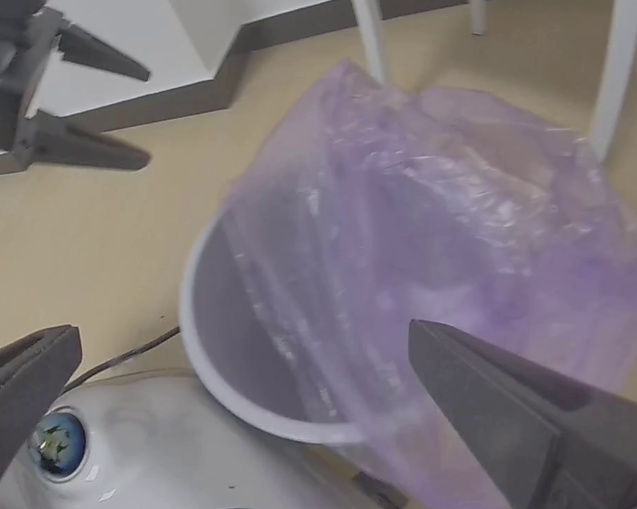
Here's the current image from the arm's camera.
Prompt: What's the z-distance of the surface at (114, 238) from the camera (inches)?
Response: About 27.1 in

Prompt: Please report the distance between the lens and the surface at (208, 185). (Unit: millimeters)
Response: About 706 mm

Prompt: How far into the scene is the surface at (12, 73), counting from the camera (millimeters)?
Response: About 122 mm

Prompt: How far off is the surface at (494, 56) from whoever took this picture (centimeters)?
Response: About 65.9 cm

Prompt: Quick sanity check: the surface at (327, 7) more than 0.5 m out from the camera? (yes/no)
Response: Yes

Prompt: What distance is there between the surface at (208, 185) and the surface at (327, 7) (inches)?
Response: About 23.0 in

